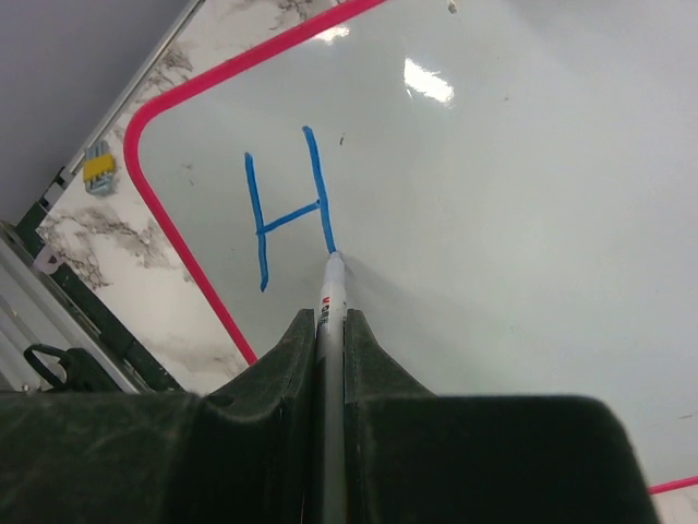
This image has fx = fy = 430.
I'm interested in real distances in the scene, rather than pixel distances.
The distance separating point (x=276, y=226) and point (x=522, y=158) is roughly 0.105 m.
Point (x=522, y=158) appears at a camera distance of 0.172 m.
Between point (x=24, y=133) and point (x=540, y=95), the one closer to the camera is point (x=540, y=95).
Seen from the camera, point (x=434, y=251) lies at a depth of 0.187 m.
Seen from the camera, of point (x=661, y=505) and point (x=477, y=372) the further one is point (x=661, y=505).
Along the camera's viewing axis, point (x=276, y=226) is 0.184 m out.
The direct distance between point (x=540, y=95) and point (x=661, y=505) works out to 0.268 m.
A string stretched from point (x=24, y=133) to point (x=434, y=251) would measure 0.456 m.
